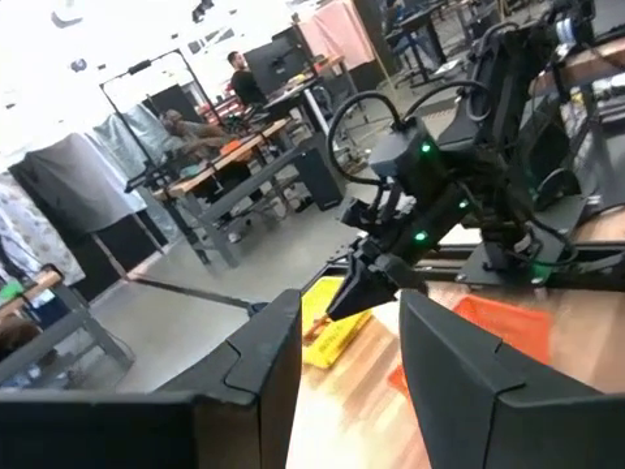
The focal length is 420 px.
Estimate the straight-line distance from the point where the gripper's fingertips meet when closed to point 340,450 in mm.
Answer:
438

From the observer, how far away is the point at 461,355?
0.228ft

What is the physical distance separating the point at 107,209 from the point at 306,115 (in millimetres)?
2291

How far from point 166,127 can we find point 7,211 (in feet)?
5.176

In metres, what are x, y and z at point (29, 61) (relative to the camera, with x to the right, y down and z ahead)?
(-2.710, -1.650, 4.031)

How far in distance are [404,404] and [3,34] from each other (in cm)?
495.1

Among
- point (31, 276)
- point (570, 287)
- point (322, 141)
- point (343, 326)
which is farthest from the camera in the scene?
point (322, 141)

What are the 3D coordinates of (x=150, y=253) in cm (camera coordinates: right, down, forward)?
(-192.7, 22.6, 502.3)

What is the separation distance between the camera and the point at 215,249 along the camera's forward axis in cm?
398.4

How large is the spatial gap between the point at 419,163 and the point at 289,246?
310.7 centimetres

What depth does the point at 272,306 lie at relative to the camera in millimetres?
92

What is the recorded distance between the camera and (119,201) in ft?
13.907

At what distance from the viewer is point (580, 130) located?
2.155m

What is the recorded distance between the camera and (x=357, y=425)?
1.638 feet

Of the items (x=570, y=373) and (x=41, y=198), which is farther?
(x=41, y=198)

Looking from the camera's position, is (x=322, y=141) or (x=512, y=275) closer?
(x=512, y=275)

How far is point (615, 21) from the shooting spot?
125.0 cm

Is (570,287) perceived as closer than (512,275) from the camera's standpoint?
Yes

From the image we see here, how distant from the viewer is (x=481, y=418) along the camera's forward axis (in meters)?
0.064

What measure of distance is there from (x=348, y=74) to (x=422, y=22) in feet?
3.603

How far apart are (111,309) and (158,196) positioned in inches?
56.15

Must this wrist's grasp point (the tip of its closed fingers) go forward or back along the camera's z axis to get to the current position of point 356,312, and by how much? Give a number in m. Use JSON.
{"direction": "forward", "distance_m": 0.364}

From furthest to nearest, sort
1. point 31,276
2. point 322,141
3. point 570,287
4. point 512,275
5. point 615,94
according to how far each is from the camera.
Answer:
1. point 322,141
2. point 31,276
3. point 615,94
4. point 512,275
5. point 570,287

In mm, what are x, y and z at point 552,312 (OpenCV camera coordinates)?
(288, 93, 498)

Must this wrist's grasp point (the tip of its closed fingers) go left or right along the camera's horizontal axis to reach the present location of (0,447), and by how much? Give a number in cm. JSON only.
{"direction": "left", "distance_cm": 3.7}

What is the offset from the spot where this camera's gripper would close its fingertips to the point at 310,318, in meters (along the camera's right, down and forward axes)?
(-0.014, 0.121, 0.600)

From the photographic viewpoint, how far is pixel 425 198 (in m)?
0.462
